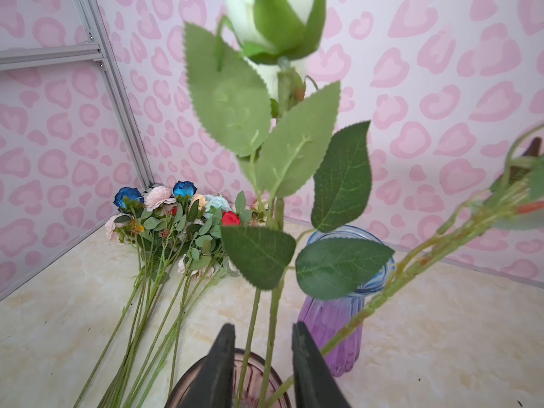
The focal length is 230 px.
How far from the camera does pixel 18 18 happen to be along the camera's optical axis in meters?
0.460

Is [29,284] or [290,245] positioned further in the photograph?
[29,284]

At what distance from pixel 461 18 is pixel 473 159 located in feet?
0.754

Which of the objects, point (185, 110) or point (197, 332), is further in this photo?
point (185, 110)

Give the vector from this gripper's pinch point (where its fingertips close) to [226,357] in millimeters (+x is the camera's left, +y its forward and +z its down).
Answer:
(10, -16, -1)

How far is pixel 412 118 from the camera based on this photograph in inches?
18.12

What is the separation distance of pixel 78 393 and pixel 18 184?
18.48 inches

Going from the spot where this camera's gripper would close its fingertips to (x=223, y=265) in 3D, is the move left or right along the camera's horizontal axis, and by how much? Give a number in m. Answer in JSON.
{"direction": "left", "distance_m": 0.104}

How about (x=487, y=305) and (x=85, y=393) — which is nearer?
(x=85, y=393)

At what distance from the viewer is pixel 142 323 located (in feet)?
1.370

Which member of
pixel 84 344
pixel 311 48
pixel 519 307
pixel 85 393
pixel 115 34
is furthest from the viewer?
pixel 115 34

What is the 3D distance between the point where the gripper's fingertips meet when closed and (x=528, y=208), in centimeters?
13.3

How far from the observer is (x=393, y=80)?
17.39 inches

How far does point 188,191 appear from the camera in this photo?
0.584 meters

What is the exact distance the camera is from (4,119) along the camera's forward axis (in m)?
0.471

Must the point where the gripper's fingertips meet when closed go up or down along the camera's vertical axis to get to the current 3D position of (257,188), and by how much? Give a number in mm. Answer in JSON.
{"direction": "up", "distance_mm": 57}

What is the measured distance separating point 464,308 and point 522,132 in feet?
1.041

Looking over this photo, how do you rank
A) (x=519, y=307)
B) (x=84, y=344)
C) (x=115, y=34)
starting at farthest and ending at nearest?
(x=115, y=34) > (x=519, y=307) > (x=84, y=344)

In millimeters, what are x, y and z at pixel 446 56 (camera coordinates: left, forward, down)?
(-294, 400, -234)

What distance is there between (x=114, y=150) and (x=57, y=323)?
48.5 centimetres

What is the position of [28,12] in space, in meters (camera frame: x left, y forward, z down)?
(0.528, 0.472, -0.390)

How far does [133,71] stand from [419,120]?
730 mm

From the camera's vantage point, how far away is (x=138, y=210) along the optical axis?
597 mm

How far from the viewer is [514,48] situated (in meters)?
0.368

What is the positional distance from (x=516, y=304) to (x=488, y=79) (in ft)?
1.333

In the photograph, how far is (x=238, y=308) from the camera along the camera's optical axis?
45.3cm

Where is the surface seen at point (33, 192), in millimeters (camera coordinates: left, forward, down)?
(596, 540, -27)
